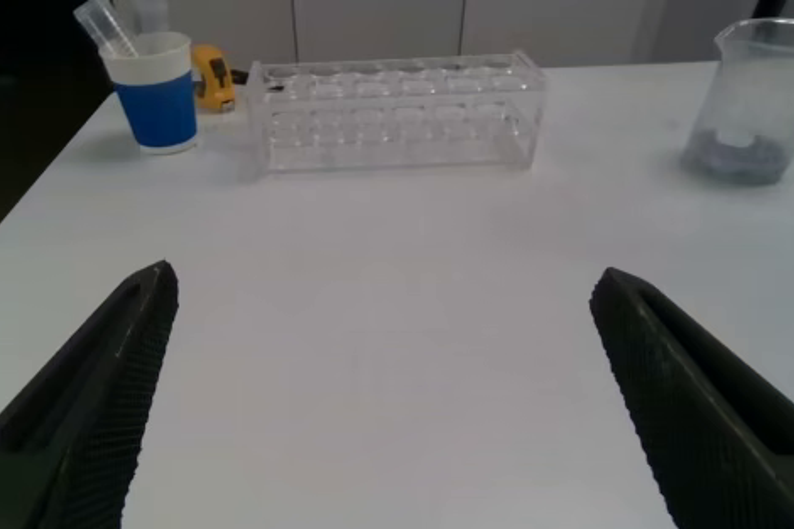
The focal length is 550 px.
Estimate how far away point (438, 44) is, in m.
1.293
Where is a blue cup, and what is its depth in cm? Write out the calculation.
Pixel: (149, 76)
Endpoints: (123, 108), (191, 82)
Apparent size = √((191 − 123)² + (108 − 82)²) = 73 px
Actual size ≈ 6.4 cm
Depth = focal length × actual size / apparent size = 550 × 6.4 / 73 = 48.2 cm
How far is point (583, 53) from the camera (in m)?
1.115
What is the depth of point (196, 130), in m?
0.524
